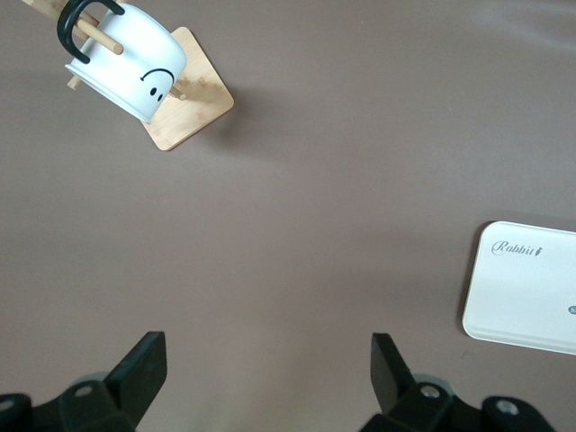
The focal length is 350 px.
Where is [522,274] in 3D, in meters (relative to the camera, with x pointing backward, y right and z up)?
(-0.626, 0.419, -0.098)

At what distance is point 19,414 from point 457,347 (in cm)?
69.9

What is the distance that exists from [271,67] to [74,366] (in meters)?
0.69

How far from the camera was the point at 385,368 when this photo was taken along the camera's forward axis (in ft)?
0.41

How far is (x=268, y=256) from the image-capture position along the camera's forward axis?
2.122ft

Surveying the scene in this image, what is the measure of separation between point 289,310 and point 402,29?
1.767 feet

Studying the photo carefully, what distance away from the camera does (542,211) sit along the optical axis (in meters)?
0.61

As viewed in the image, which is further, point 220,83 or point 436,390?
point 220,83

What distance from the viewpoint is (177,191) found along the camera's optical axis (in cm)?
64.2

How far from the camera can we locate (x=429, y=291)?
0.64m

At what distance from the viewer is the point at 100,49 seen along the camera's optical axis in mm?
334

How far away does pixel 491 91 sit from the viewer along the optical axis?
598mm

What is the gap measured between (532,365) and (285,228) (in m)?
0.53

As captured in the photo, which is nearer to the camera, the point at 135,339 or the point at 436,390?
the point at 436,390

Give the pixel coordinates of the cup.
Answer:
(127, 59)

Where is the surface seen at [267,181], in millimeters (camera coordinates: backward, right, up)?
(-633, -42, 70)

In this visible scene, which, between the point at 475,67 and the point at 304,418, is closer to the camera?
the point at 475,67

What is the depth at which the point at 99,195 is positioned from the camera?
64.9cm
